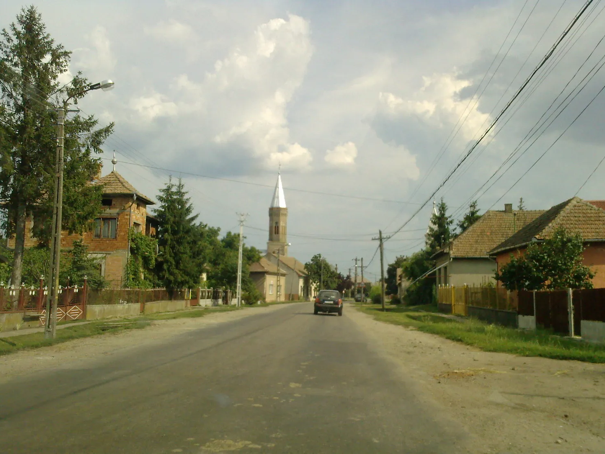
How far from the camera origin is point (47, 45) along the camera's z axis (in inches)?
975

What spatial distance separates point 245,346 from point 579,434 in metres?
9.76

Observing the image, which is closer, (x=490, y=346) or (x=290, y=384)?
(x=290, y=384)

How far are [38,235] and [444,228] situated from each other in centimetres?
4140

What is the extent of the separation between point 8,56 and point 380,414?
2494cm

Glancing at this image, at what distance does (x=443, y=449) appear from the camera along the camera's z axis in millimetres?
5430

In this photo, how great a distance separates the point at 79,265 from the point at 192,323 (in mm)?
9887

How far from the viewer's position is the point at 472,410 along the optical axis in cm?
731

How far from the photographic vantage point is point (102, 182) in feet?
119

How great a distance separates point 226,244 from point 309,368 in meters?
58.5

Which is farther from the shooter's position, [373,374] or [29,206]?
[29,206]

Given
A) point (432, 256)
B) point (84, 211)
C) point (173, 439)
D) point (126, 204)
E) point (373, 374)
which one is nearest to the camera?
point (173, 439)

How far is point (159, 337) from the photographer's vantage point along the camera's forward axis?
17.4 meters

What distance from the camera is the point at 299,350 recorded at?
1388cm

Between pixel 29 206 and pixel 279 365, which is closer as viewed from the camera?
pixel 279 365

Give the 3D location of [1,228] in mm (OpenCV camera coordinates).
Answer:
(-13932, 58, 24568)

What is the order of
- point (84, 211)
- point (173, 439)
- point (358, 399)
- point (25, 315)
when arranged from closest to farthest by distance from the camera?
point (173, 439), point (358, 399), point (25, 315), point (84, 211)

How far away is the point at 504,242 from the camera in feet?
95.4

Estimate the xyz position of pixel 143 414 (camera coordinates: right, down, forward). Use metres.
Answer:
(-2.00, 2.35, 6.65)

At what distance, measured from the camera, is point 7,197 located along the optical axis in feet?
77.4

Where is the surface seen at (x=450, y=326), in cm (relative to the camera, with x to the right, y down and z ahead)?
(616, 415, 2182)

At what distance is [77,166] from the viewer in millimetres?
24253

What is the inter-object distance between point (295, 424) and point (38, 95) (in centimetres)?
2247
